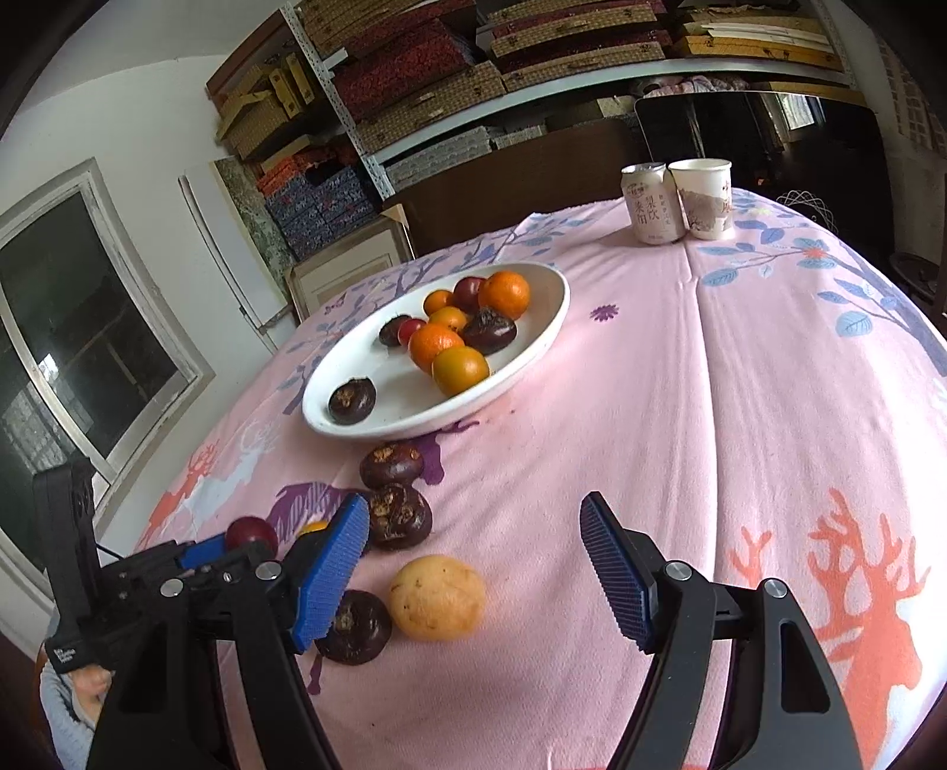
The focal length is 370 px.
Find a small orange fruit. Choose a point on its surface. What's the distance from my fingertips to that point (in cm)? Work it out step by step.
Where the fingertips would meet: pixel (479, 504), depth: about 12.9 cm
Small orange fruit: pixel (504, 292), depth: about 29.7 cm
Forward = object depth - fingertip depth = 29.7 - 12.9 = 16.8 cm
Right of the fingertips: about 2.3 cm
Down from the fingertips: about -13.0 cm
Distance = sqrt(forward^2 + right^2 + down^2) = sqrt(16.8^2 + 2.3^2 + (-13.0)^2) = 21.4 cm
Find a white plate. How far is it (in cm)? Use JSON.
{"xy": [406, 394], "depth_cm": 29.6}
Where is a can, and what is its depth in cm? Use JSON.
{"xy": [649, 188], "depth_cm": 30.3}
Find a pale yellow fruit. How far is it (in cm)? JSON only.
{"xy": [435, 597], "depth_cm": 12.9}
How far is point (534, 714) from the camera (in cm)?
9.8
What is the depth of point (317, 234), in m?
1.380
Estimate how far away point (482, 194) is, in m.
1.057
